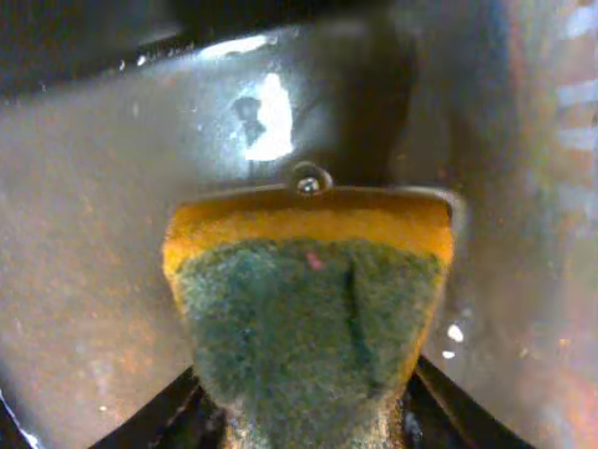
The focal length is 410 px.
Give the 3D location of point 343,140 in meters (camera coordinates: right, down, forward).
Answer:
(0.009, -0.017, 0.084)

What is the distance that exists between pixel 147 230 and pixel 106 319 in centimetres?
2.8

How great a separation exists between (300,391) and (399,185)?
0.150 ft

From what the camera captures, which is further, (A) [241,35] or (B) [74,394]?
(B) [74,394]

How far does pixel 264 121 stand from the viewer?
0.084m

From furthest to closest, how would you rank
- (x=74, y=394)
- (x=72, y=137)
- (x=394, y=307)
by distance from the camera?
(x=74, y=394)
(x=72, y=137)
(x=394, y=307)

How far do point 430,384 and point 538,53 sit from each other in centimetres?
6.6

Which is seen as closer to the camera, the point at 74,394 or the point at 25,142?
the point at 25,142

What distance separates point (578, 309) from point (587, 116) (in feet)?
0.147

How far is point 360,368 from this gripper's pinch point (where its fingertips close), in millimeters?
30

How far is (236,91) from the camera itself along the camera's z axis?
0.270 ft

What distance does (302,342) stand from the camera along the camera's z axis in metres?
0.067

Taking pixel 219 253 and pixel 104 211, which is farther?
pixel 104 211

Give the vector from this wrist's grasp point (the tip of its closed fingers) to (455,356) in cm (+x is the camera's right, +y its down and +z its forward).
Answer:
(3.6, -0.2, 0.5)

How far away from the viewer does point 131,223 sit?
0.094 m

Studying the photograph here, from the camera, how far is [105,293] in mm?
101

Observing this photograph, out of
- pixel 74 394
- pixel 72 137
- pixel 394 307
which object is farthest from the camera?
pixel 74 394

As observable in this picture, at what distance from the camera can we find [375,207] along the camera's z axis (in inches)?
2.68

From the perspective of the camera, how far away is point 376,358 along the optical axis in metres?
0.067

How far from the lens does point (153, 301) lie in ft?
0.329

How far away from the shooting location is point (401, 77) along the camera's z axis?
0.079 m

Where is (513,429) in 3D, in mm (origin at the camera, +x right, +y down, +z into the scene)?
(58, 55, 106)

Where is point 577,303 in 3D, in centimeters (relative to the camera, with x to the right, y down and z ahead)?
(6.5, 1.9, 9.2)

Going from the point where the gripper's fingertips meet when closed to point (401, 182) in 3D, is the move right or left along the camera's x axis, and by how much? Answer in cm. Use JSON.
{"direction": "right", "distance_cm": 1.9}

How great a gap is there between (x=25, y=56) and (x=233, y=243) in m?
0.061

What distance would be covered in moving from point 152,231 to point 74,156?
23 mm
